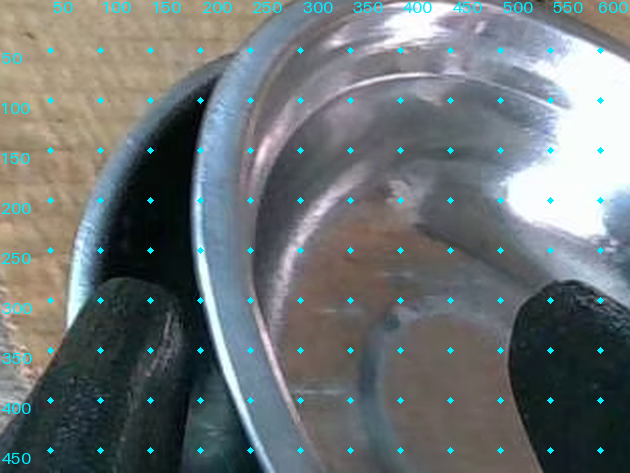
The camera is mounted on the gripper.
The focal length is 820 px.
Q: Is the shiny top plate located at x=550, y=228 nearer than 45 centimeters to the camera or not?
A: Yes
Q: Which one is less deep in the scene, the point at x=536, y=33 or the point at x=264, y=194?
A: The point at x=264, y=194
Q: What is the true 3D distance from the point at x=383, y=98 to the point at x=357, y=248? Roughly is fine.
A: Around 3 centimeters
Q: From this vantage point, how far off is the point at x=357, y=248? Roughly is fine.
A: Around 18 centimeters
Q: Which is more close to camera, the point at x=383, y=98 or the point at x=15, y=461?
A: The point at x=15, y=461
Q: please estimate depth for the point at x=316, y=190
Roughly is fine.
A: Around 17 centimeters
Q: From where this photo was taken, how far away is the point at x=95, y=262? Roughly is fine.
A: Around 12 centimeters
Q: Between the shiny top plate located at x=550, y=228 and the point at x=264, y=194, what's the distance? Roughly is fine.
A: Around 8 centimeters
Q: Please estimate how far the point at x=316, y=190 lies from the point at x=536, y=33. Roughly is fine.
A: Around 6 centimeters
